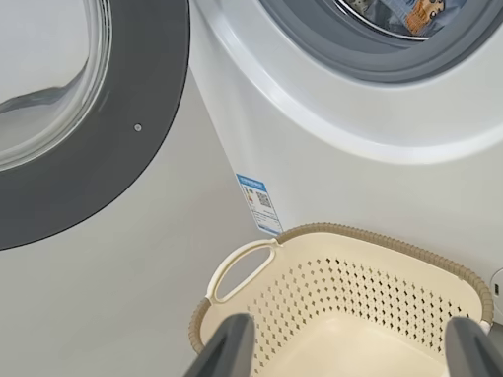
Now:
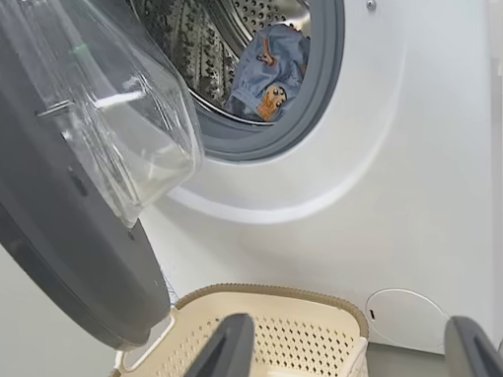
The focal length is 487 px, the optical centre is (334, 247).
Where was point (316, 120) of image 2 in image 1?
[481, 41]
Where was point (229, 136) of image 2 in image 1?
[364, 49]
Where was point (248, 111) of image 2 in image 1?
[393, 20]
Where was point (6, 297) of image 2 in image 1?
hidden
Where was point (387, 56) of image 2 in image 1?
out of view
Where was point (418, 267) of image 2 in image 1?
out of view
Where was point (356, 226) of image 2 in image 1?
out of view
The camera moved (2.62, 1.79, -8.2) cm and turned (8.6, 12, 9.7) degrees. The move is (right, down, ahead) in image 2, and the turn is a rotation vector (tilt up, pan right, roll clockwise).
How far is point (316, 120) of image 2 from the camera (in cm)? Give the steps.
Match in image 1: (481, 41)
Lens distortion: small
Without the rotation = (481, 41) rotated by (-8.6, -12, -9.7) degrees = (343, 116)
Shift in x = 343 - 316 = 27 px
Pixels from centre = 343 - 334 = 9 px
Depth = (focal length * move right - pixels from centre * move ahead) / shift = (487 * 2.62 - 9 * (-8.2)) / 27 = (1275.94 - (-73.8)) / 27 = 1349.74 / 27 = 50.0 cm
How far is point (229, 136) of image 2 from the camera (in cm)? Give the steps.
Match in image 1: (364, 49)
Lens distortion: small
Without the rotation = (364, 49) rotated by (-8.6, -12, -9.7) degrees = (236, 134)
Shift in x = 236 - 229 = 7 px, too small to triangulate
Estimated depth ~ 58.7 cm
